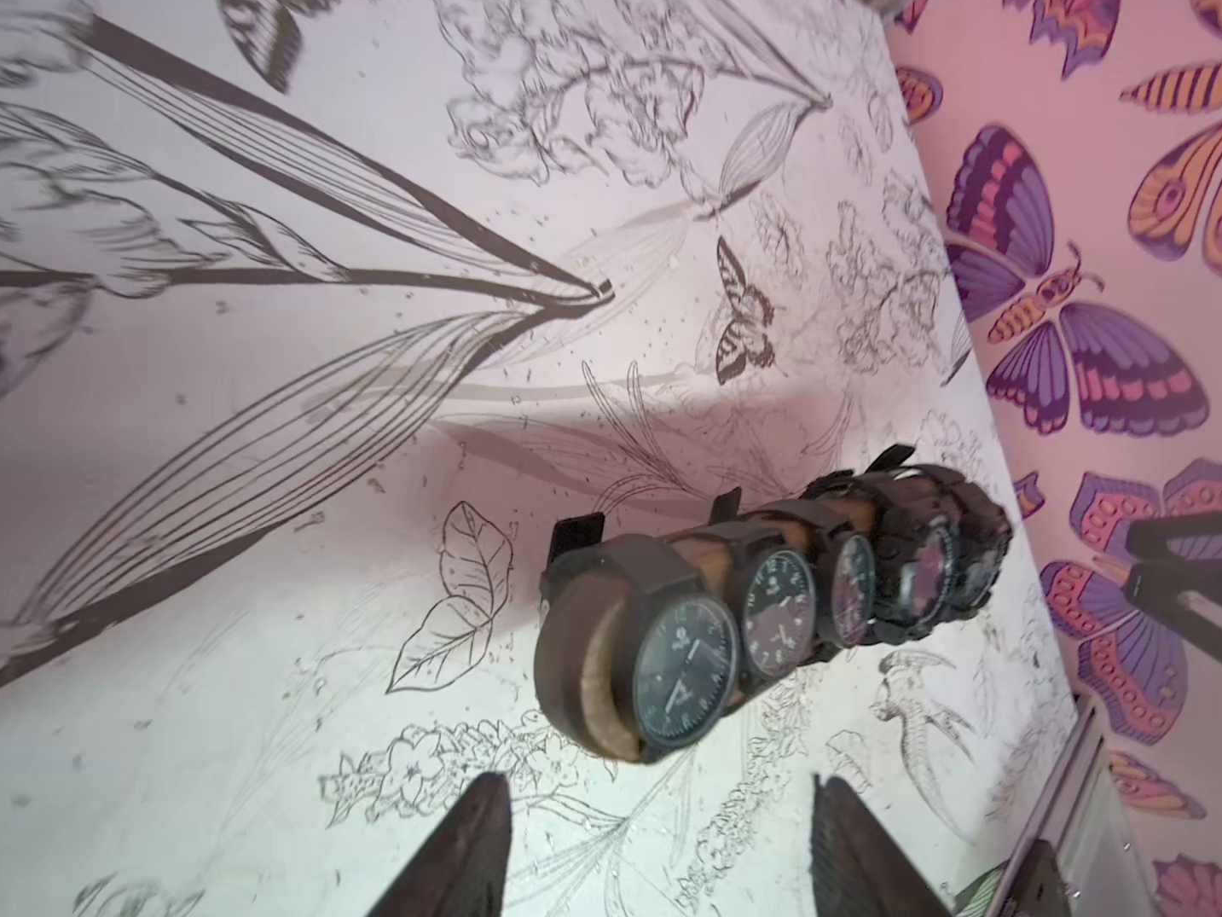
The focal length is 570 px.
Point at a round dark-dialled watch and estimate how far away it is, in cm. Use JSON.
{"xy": [843, 555], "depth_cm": 20.4}
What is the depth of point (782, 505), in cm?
21.8
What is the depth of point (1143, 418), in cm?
53.1
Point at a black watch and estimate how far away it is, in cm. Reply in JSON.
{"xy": [673, 673], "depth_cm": 15.4}
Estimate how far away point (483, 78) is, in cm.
26.0
